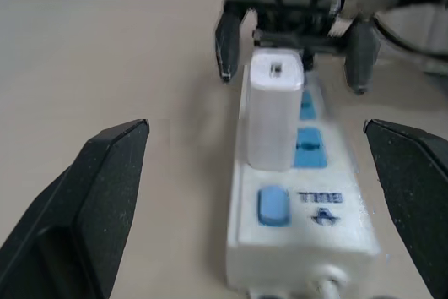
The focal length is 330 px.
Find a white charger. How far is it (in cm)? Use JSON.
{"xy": [275, 108], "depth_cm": 14.8}
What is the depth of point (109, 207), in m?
0.071
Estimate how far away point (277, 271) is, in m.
0.141
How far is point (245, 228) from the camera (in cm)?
14.0
